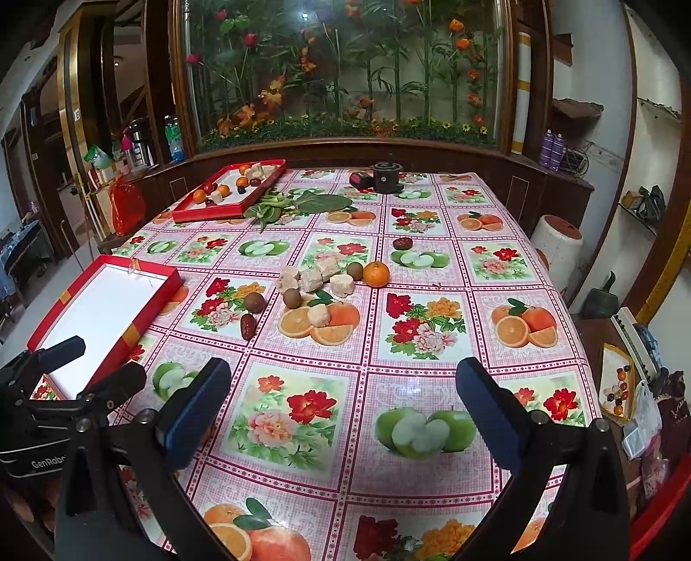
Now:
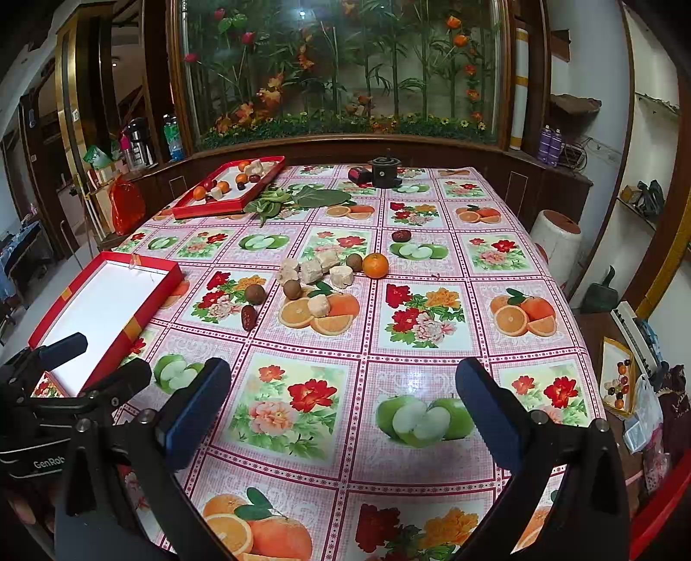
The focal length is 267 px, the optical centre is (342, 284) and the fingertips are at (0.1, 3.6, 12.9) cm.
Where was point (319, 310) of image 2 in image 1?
[319, 320]
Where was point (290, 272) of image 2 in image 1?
[289, 280]
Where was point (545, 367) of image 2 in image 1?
[545, 379]
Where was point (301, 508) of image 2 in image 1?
[300, 518]
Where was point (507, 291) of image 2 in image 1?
[508, 301]
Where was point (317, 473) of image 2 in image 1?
[316, 484]
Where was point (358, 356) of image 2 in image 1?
[358, 368]
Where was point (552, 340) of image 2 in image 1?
[553, 351]
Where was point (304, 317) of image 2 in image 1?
[303, 327]
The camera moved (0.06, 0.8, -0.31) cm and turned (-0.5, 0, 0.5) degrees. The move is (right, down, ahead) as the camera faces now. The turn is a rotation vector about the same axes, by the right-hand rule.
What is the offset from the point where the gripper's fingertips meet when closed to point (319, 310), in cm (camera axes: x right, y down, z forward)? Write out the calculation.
Same point in image 1: (319, 320)
Lens distortion: small
Without the rotation = (319, 320) rotated by (0.5, 0, -0.5) degrees = (319, 318)
Disparity in y = 318 − 310 = 8 px, too small to triangulate
Estimated depth ≈ 28.6 cm
Right of the camera = (x − centre x) × depth ÷ focal length = (319 − 342) × 28.6 ÷ 267 = -2.5 cm
Down from the camera = (y − centre y) × depth ÷ focal length = (310 − 284) × 28.6 ÷ 267 = 2.8 cm
Offset = (right, down, depth) − fingertips = (-2.5, 2.8, 28.6) − (0.1, 3.6, 12.9) = (-2.6, -0.8, 15.7) cm
Between the fingers? no
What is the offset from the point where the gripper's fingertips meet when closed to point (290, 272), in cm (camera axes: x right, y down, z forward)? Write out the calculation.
Same point in image 1: (289, 280)
Lens distortion: small
Without the rotation = (289, 280) rotated by (0.5, 0, -0.5) degrees = (289, 278)
Disparity in y = 278 − 272 = 6 px, too small to triangulate
Estimated depth ≈ 32.3 cm
Right of the camera = (x − centre x) × depth ÷ focal length = (290 − 342) × 32.3 ÷ 267 = -6.3 cm
Down from the camera = (y − centre y) × depth ÷ focal length = (272 − 284) × 32.3 ÷ 267 = -1.5 cm
Offset = (right, down, depth) − fingertips = (-6.3, -1.5, 32.3) − (0.1, 3.6, 12.9) = (-6.4, -5.1, 19.4) cm
Between the fingers? no
